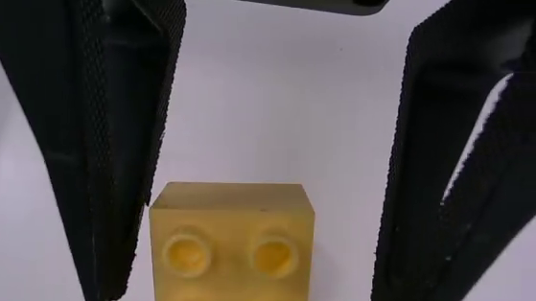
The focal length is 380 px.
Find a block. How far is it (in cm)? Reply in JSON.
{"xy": [232, 243], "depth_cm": 6.9}
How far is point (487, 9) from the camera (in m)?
0.06
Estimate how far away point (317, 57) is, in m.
0.30
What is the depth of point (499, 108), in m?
0.05
